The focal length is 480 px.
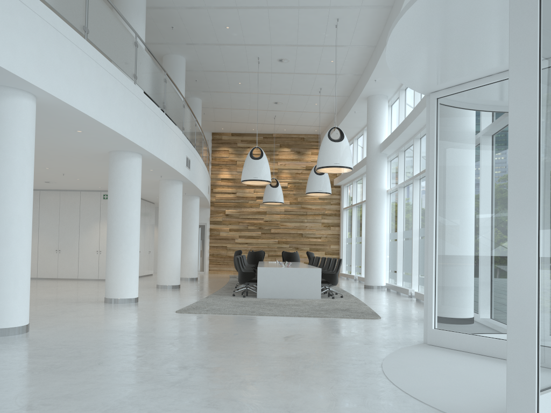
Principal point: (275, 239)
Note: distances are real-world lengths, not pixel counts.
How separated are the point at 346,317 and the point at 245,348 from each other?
3.09 metres

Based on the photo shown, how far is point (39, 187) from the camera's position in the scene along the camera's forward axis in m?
15.9

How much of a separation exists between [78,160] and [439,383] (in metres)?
9.49

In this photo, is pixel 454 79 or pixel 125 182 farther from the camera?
pixel 125 182

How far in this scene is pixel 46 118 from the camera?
7.35 metres

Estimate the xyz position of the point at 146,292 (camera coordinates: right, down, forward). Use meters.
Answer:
(-3.33, 1.36, 12.29)

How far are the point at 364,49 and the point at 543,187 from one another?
37.3ft

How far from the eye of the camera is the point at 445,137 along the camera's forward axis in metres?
5.80

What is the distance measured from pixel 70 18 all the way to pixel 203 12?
16.9ft

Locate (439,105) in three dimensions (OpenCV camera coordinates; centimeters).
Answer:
(202, -166, 588)

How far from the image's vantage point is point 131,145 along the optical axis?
30.1ft

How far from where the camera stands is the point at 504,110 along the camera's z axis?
5.22m

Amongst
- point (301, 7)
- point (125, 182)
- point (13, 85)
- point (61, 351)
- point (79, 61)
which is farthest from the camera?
point (301, 7)

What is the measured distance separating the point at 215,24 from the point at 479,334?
32.2 feet

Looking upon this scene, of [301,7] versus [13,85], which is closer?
[13,85]

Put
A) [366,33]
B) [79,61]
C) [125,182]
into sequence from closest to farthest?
[79,61]
[125,182]
[366,33]

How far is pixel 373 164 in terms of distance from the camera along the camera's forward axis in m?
15.1

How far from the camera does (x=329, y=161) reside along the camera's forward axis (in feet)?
36.3

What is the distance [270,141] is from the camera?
22606mm

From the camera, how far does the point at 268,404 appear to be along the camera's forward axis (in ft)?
11.4

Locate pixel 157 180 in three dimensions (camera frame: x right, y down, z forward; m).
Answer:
(-3.41, -1.71, 13.76)

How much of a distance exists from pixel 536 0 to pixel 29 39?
5457 mm

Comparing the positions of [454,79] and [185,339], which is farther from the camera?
[185,339]
